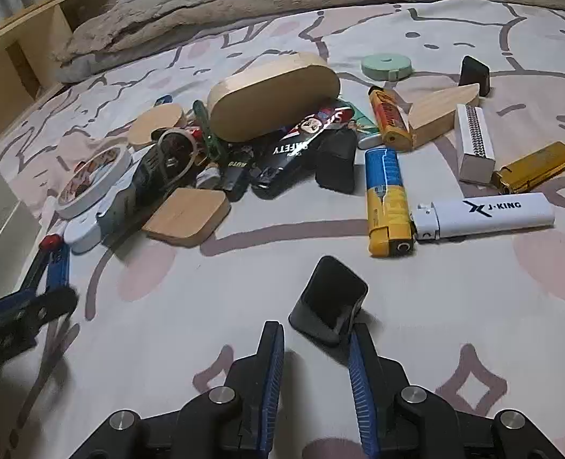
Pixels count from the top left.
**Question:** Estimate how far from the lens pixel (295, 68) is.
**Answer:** 194 millimetres.

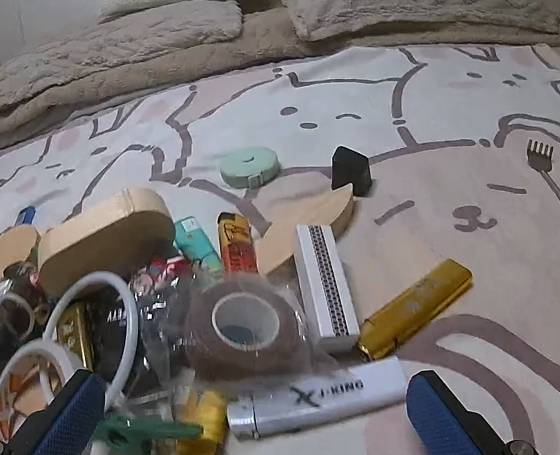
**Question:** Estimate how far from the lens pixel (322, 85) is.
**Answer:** 433 millimetres.

